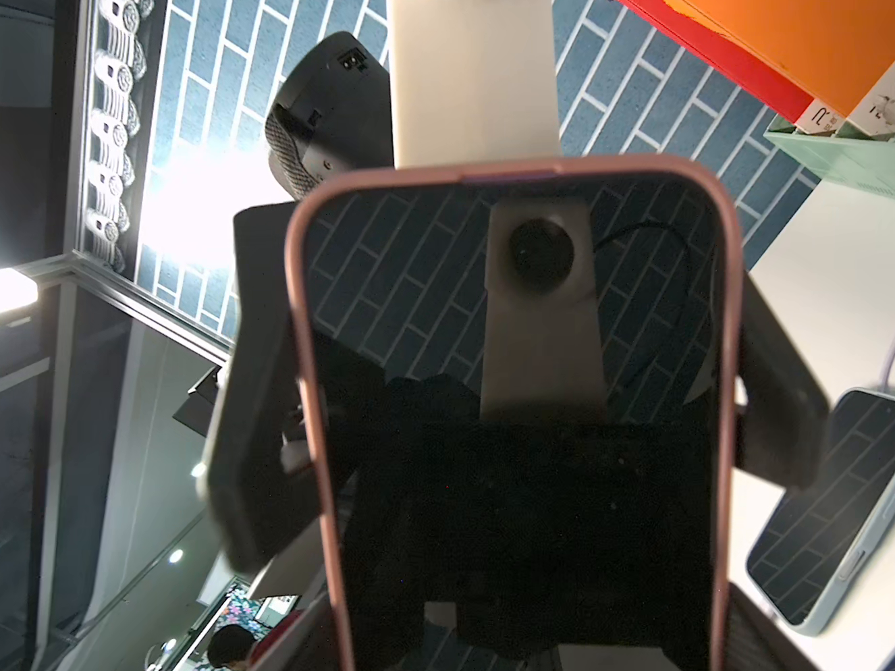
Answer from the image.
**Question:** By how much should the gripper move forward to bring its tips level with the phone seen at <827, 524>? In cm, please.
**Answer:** 14.9

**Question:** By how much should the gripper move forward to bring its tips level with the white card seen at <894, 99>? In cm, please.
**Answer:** 28.7

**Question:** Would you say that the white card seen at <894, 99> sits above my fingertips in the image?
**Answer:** yes

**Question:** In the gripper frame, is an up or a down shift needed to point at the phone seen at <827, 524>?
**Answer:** down

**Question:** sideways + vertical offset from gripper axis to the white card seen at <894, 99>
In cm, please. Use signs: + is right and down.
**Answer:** +25.6, -8.9

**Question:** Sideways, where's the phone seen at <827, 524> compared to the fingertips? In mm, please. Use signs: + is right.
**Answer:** +195

